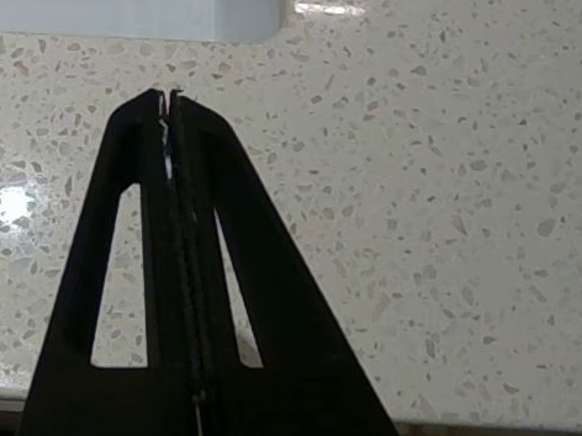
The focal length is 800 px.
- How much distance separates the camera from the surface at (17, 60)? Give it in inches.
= 9.0
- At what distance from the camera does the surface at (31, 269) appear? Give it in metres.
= 0.199
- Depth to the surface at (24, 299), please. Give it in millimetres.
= 195
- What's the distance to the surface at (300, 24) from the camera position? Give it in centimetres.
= 24.8
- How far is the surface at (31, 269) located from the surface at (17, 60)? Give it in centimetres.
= 7.0
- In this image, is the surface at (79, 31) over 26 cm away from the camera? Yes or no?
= Yes.
